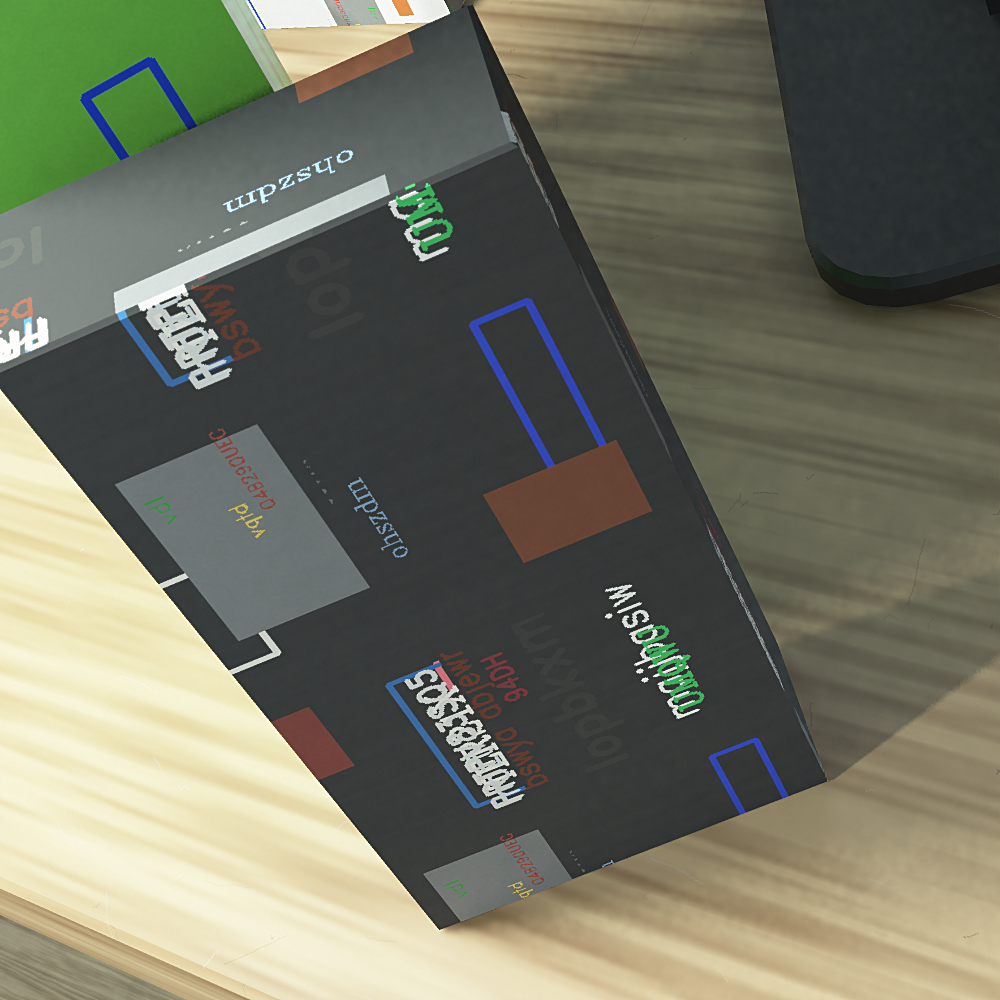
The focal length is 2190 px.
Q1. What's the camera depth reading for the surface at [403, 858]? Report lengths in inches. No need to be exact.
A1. 17in

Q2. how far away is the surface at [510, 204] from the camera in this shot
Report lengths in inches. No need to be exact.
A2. 12in

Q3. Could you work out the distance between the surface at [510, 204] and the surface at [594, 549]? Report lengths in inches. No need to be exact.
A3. 3in

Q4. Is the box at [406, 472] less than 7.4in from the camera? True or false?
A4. false

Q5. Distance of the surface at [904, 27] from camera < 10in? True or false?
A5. false

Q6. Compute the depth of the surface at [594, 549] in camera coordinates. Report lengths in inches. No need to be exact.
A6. 15in

